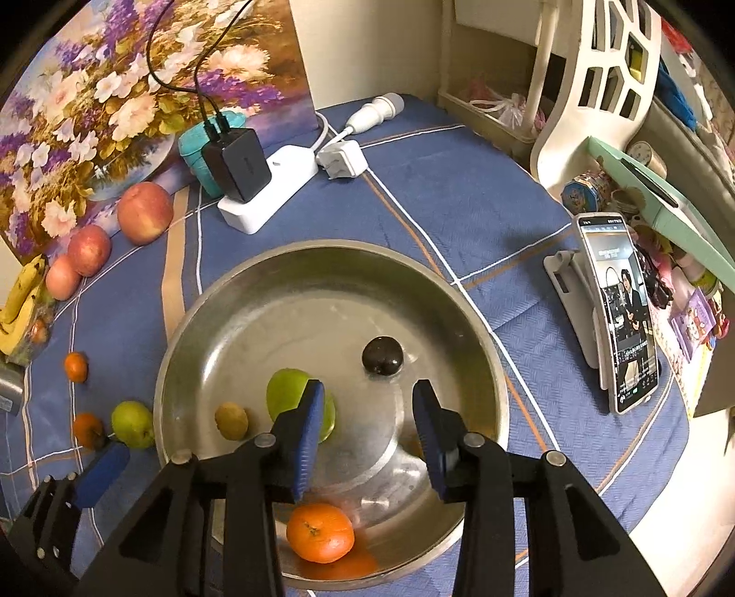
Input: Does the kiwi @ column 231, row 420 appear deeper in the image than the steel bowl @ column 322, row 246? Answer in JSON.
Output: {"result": false}
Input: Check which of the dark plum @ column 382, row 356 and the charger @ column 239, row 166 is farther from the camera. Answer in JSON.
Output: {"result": "charger"}
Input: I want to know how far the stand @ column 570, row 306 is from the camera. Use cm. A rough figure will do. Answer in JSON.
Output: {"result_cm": 20}
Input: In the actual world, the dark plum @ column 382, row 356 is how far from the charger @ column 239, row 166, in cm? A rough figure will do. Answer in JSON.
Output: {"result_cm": 20}
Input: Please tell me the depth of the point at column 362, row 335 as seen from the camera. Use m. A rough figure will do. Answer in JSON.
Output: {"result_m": 0.20}
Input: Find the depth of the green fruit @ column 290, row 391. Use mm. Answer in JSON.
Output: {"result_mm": 156}
